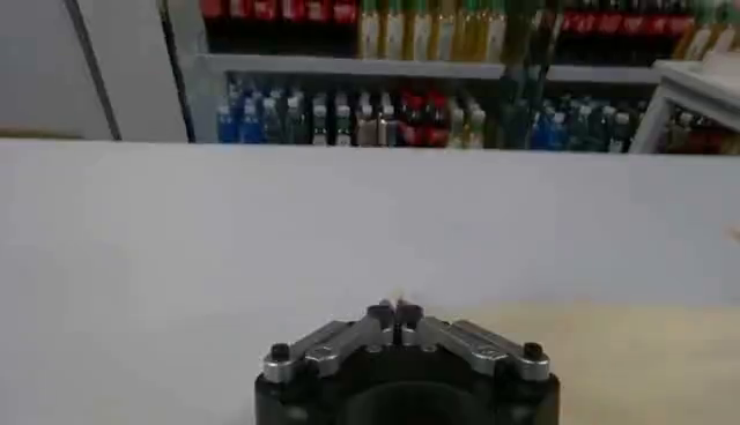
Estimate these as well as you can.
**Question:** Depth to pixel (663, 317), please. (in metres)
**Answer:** 0.250 metres

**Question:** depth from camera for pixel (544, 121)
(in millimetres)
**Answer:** 1235 millimetres

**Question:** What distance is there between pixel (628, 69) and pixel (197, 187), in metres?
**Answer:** 1.283 metres

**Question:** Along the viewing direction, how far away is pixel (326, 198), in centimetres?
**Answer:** 34.9 centimetres

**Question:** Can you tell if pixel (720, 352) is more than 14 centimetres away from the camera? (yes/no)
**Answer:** Yes

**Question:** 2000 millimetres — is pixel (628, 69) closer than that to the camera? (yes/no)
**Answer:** Yes

